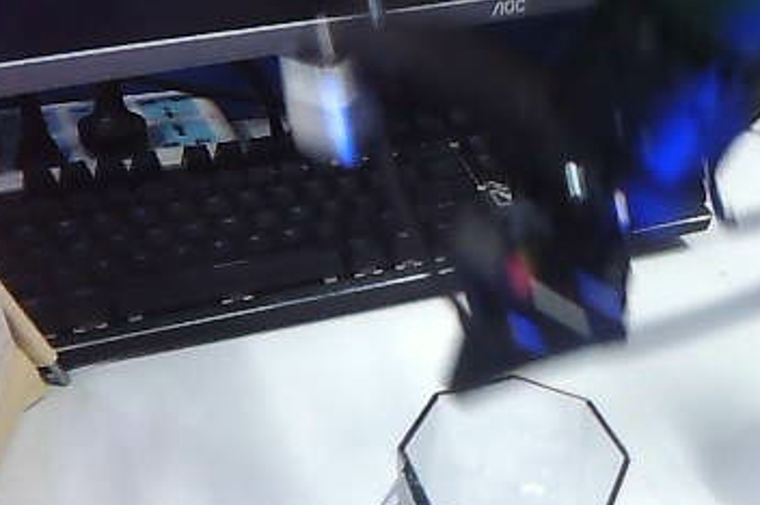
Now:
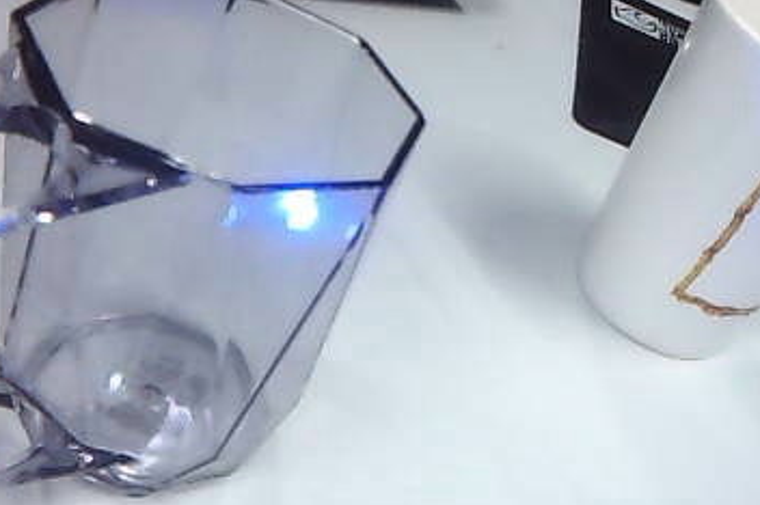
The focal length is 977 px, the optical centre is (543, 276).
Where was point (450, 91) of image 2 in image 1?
[683, 328]
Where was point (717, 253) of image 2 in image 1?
out of view
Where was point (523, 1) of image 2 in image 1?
[741, 220]
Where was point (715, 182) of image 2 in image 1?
out of view
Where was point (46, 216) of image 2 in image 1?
out of view
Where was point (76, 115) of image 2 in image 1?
out of view
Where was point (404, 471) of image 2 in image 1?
out of view
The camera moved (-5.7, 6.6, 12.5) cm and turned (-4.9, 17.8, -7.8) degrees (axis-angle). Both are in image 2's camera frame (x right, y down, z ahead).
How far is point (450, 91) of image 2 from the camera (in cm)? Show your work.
Same point in image 1: (683, 328)
Lens distortion: small
Without the rotation = (683, 328) rotated by (4.9, -17.8, 7.8) degrees = (375, 242)
Parallax in y = 242 - 91 = 151 px
Pixels from centre = 242 - 276 = -34 px
Depth = (focal length * move down - pixels from centre * move ahead) / parallax = (977 * 6.6 - (-34) * 12.5) / 151 = (6448.2 - (-425)) / 151 = 6873.2 / 151 = 45.5 cm
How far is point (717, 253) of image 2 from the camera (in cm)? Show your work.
Same point in image 1: out of view, so can't triangulate
Depth by eye: about 33.5 cm
